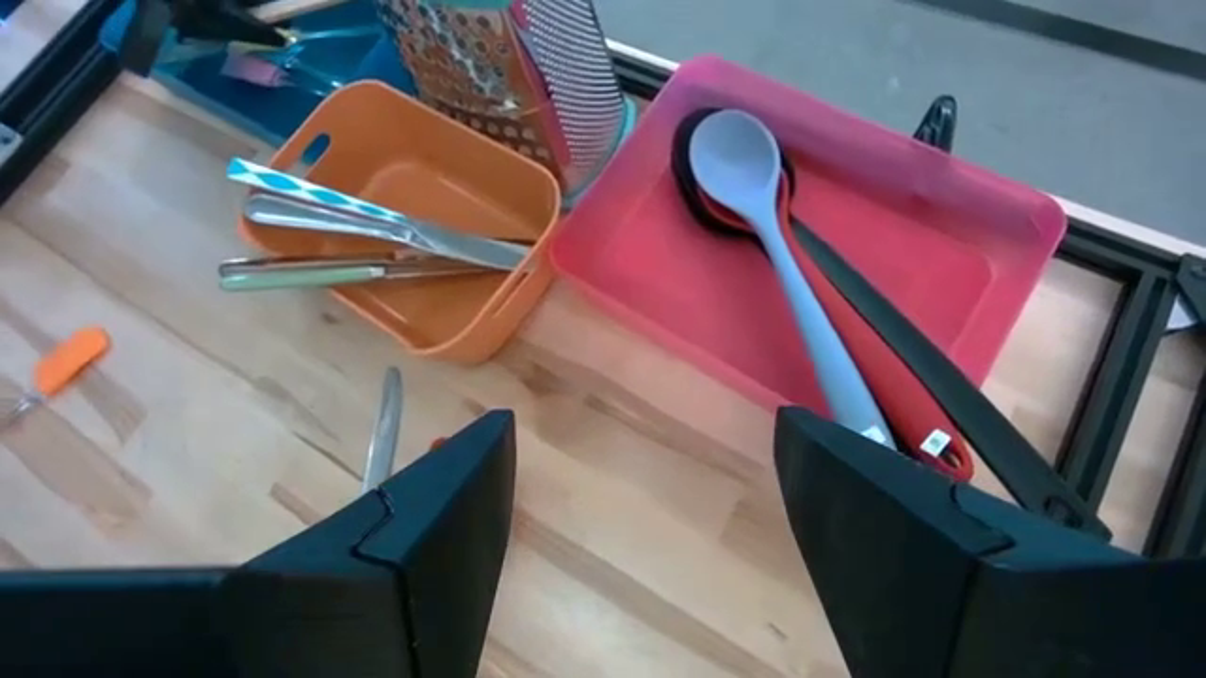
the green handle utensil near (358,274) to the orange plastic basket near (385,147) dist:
0.12m
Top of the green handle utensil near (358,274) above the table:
0.07m
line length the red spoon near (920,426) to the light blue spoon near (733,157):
0.21m
